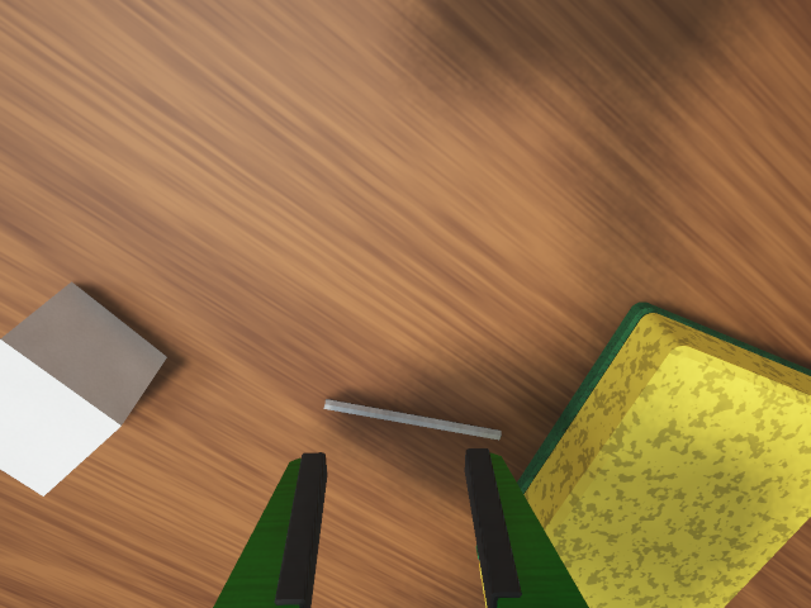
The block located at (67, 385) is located 0.079 m from the end effector's fingertips.
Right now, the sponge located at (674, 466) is 0.073 m from the gripper tips.
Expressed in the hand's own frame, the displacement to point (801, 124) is 0.100 m to the right, 0.076 m up and 0.032 m forward.
